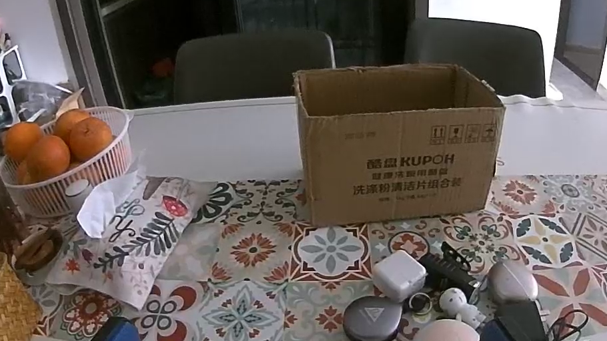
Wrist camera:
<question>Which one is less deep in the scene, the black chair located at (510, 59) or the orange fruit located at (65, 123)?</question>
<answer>orange fruit</answer>
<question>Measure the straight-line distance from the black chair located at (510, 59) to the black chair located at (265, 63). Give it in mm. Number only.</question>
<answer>611</answer>
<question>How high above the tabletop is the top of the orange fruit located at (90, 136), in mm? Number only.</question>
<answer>118</answer>
